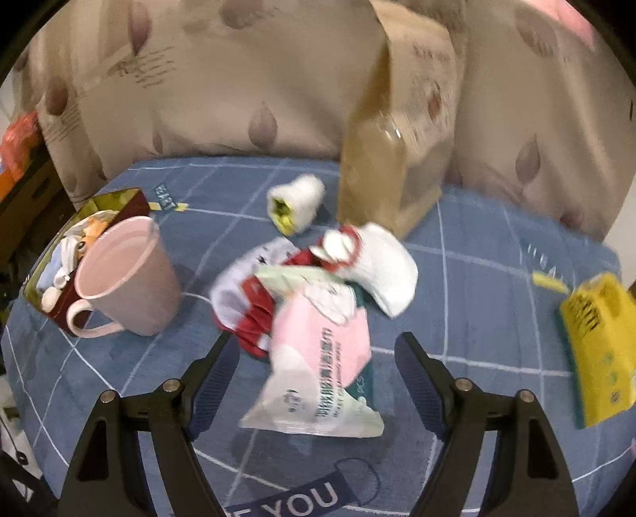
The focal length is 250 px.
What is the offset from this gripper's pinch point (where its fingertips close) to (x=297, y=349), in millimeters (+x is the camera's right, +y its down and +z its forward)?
(-12, 9, 7)

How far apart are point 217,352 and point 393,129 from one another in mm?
194

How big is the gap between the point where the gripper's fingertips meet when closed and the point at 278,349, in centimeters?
2.8

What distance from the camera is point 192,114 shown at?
0.349 m

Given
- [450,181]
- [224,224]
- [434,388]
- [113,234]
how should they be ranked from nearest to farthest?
[434,388]
[113,234]
[224,224]
[450,181]

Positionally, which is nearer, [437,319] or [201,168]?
[437,319]

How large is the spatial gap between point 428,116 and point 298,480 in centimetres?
33.0

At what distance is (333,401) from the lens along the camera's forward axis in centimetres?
12.7

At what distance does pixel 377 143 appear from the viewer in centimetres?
18.6

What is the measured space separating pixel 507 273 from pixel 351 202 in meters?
0.205

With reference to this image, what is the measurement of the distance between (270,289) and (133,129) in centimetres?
59.8

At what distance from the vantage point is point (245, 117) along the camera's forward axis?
1.138 ft

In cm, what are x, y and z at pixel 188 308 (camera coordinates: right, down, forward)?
(-12.3, 3.7, 21.0)

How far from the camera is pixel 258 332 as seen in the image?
0.539 ft

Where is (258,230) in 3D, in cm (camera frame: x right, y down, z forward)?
(-6.9, -4.7, 28.0)

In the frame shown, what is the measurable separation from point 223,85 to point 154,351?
403 millimetres

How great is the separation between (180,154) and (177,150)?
11mm

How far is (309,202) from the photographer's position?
0.815ft

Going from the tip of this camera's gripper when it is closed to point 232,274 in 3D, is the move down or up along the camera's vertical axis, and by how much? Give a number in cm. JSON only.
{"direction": "up", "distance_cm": 3.3}

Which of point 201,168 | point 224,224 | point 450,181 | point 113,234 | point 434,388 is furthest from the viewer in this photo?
point 201,168

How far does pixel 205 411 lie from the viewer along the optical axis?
0.067 m

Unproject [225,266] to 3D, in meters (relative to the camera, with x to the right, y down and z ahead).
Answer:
(-0.096, -0.004, 0.244)

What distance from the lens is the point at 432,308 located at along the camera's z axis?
0.672 ft

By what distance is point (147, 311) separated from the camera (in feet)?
0.557

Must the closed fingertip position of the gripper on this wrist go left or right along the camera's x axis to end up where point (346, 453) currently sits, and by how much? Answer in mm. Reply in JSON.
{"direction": "right", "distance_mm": 19}

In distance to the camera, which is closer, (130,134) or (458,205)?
(458,205)

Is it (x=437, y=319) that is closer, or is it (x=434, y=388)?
(x=434, y=388)
